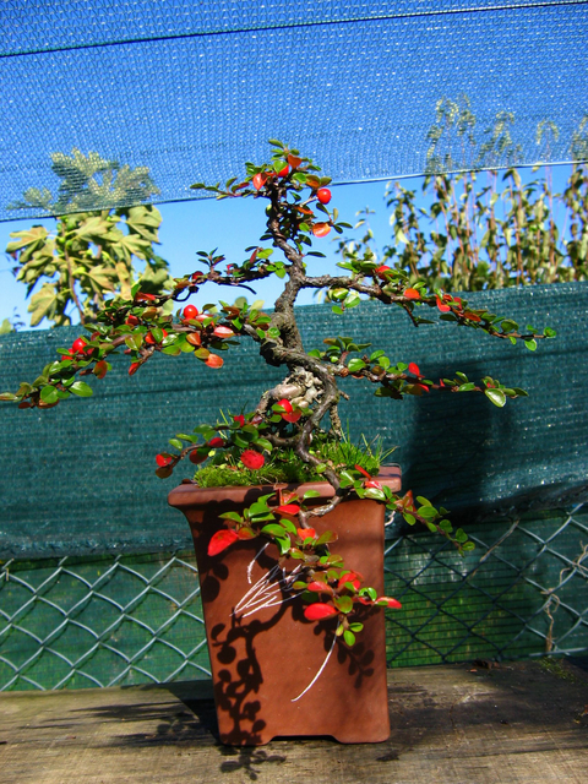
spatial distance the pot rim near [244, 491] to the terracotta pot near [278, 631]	9.3 cm
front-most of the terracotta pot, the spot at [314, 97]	the terracotta pot
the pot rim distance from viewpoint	54.3 cm
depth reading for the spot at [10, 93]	76.6 cm
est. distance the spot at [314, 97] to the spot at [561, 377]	32.4 cm
